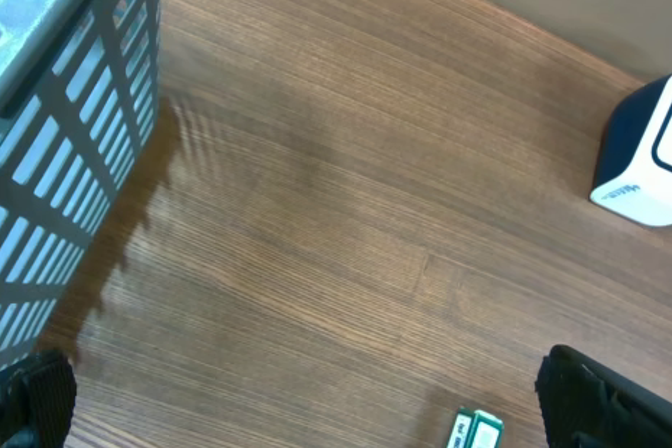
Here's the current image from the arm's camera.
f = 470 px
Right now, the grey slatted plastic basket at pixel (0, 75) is 94 millimeters from the gripper tips.
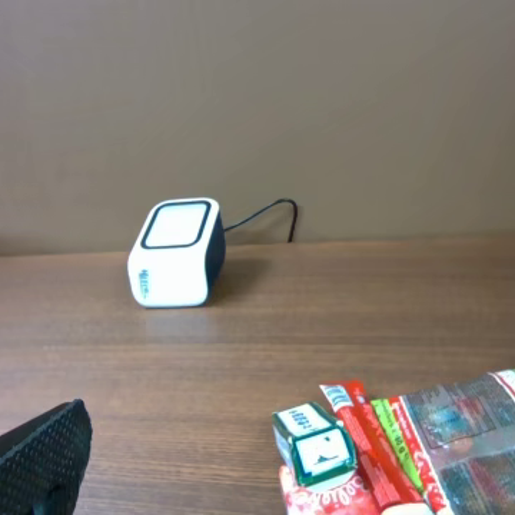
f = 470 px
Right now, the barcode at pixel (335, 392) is 249 millimeters from the gripper tips.
